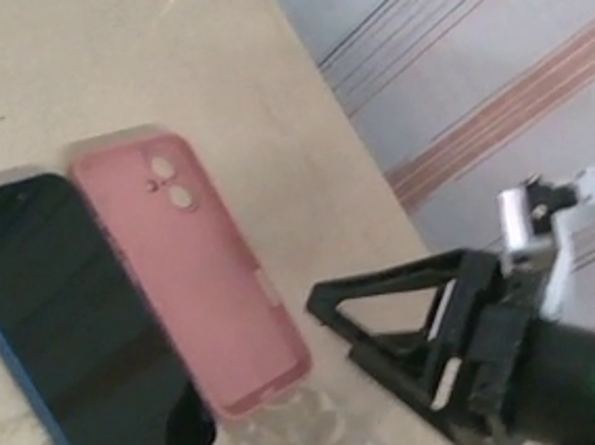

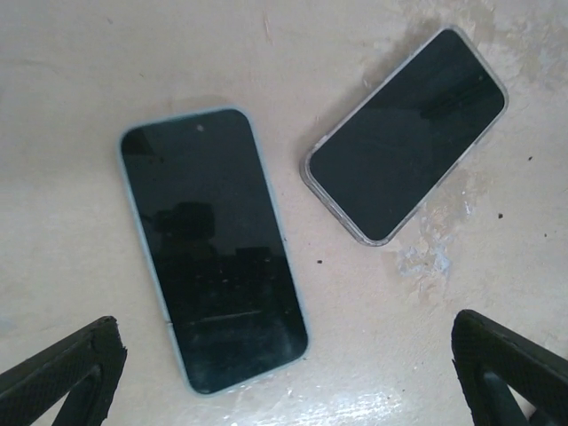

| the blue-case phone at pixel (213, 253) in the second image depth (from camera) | 0.187 m |
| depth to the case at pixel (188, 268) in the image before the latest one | 0.418 m |
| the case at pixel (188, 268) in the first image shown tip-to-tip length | 0.159 m |
